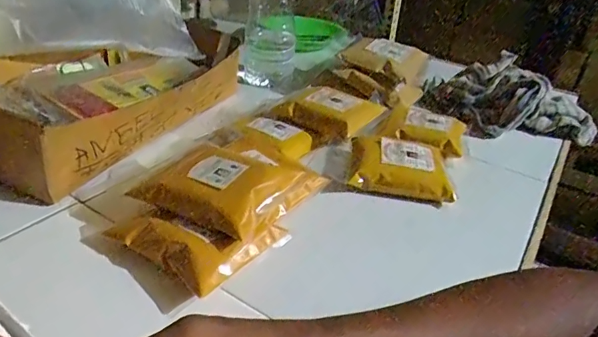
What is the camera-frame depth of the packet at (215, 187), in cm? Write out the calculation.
Edge pixels: (126, 194), (328, 181)
Physical span across the line of sight ≈ 19.0 cm
Span in the image = √((328 − 126)² + (194 − 181)²) = 202 px
Focal length ≈ 460 px
Depth = focal length × physical span ÷ span in the image = 460 × 19.0 ÷ 202 = 43.3 cm
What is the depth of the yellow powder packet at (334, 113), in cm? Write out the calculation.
Edge pixels: (268, 114), (386, 108)
Physical span across the line of sight ≈ 15.9 cm
Span in the image = √((386 − 268)² + (114 − 108)²) = 118 px
Depth = focal length × physical span ÷ span in the image = 460 × 15.9 ÷ 118 = 62.0 cm
